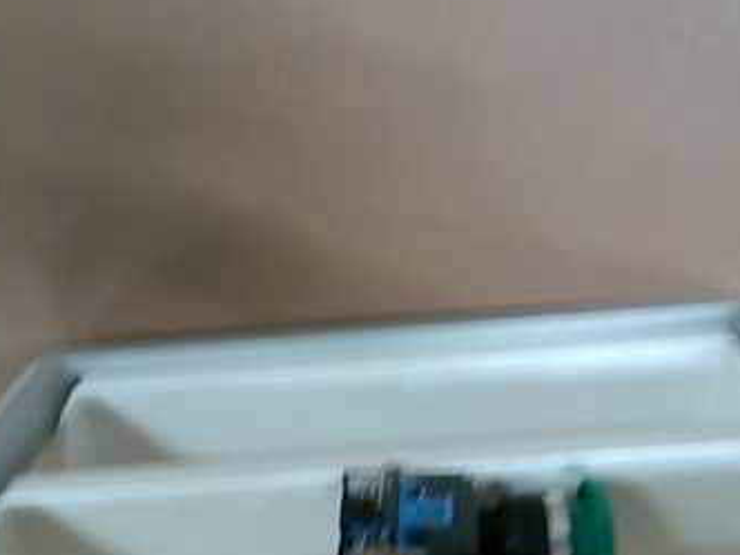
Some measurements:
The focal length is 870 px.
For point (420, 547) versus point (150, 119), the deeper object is point (150, 119).
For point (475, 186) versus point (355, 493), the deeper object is point (475, 186).
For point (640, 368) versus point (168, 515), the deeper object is point (640, 368).
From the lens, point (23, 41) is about 30 centimetres away.
